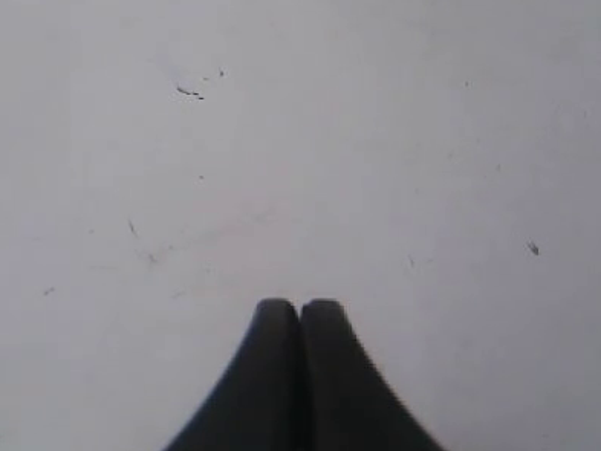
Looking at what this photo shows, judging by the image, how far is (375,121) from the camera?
0.29 meters

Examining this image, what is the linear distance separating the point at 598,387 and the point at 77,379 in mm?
155

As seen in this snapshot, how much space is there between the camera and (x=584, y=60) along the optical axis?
307mm

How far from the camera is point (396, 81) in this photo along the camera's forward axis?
12.08 inches

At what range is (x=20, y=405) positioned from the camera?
23.3 centimetres

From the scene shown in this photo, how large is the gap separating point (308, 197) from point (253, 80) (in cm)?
6.9

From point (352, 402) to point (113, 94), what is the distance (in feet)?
0.83

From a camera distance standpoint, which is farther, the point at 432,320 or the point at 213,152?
the point at 213,152

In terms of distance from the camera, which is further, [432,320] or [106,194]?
[106,194]

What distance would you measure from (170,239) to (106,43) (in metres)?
0.12

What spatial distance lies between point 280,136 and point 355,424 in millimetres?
217

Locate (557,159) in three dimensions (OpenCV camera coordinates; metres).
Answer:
(0.094, -0.024, 0.277)

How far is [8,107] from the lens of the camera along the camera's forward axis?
0.31m

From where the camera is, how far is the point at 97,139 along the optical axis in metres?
0.30

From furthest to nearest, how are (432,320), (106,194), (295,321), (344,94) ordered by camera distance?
1. (344,94)
2. (106,194)
3. (432,320)
4. (295,321)

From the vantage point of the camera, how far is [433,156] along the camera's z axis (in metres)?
0.28

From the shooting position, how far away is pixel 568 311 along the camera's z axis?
24.1 cm

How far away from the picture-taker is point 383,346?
237 mm

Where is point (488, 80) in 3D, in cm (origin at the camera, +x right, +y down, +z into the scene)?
(7.7, -5.9, 30.4)

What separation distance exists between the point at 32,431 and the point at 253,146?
126 mm

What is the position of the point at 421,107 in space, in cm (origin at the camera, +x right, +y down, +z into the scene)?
(4.8, -4.7, 29.7)

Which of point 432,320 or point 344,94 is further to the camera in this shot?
point 344,94

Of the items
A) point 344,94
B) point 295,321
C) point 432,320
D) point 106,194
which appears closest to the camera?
point 295,321
